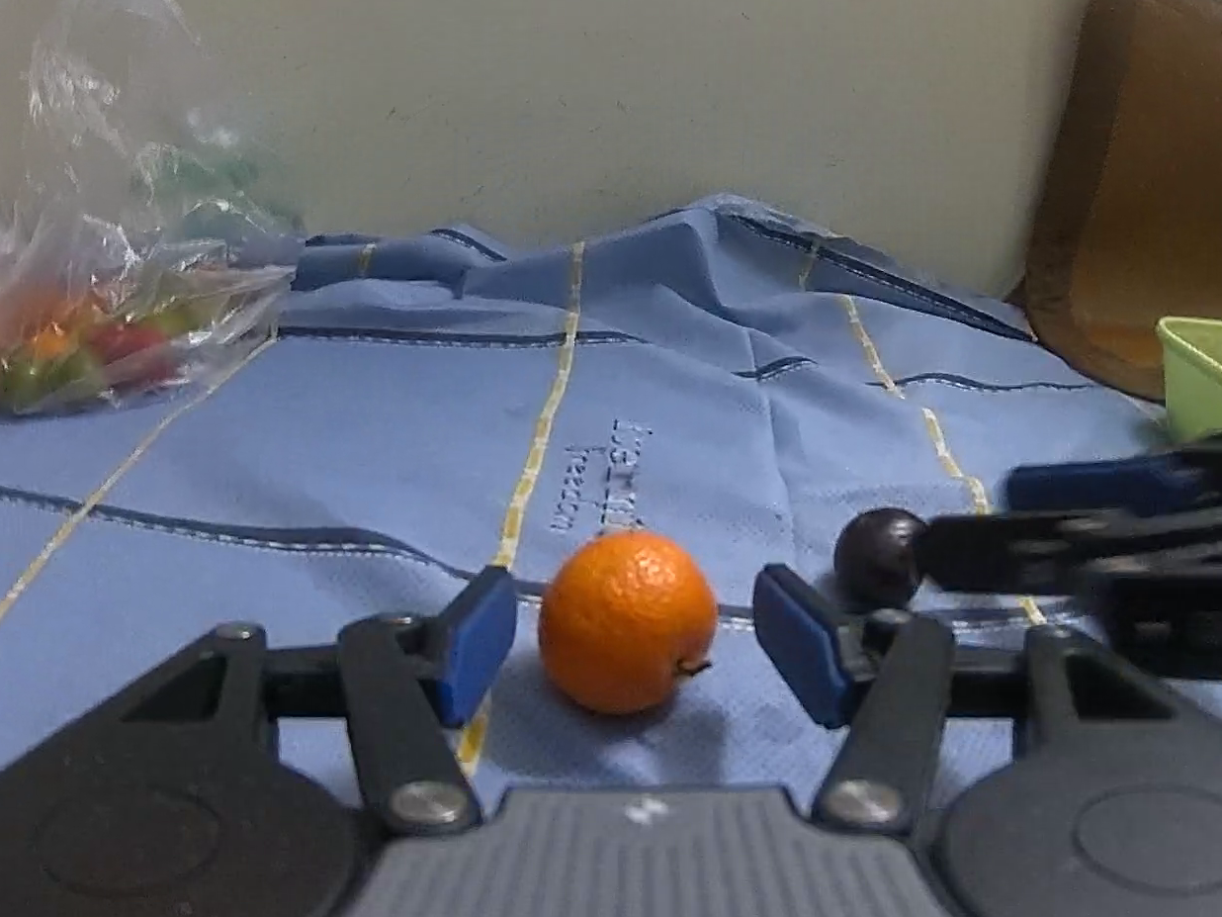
Prompt: Before the grasp: does the orange fit within a 0.028 m grip aperture? Write 1 for yes and 0 for no.
Response: 0

Prompt: Looking at this photo, what's the depth of the blue cloth?
Response: 0.253 m.

Prompt: Need the closer of the dark plum and the brown cushion to the camera.
Response: The dark plum.

